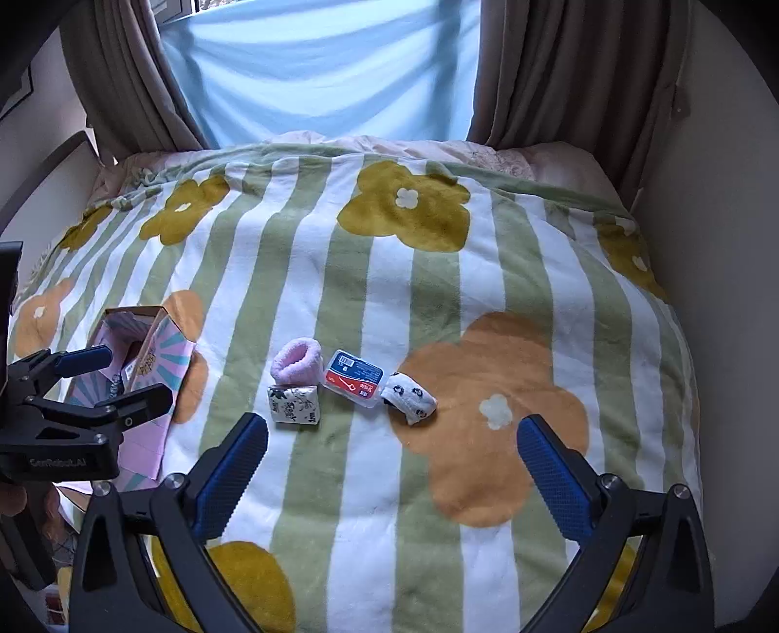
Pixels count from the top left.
width across the pink fluffy sock: 7 centimetres
real distance the open cardboard box near [141, 360] to the patterned tissue pack near [294, 405]: 22 centimetres
depth at the open cardboard box: 29 centimetres
